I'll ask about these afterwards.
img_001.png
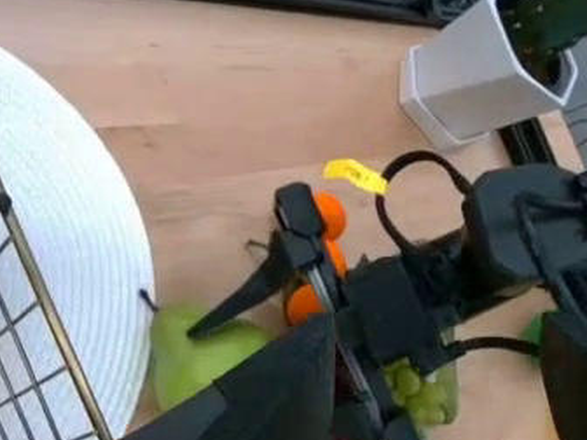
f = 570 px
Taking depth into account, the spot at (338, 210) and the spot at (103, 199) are 0.170 m apart.
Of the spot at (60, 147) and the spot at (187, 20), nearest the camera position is the spot at (60, 147).
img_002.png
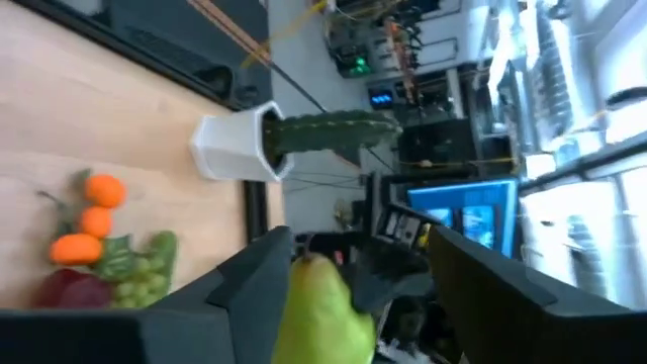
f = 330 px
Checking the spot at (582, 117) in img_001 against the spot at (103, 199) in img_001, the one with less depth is the spot at (103, 199) in img_001.
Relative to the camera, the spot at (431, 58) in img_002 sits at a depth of 5.235 m.
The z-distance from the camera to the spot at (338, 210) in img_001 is 0.455 m.
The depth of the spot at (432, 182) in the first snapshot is 0.586 m.
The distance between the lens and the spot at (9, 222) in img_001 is 0.244 m.
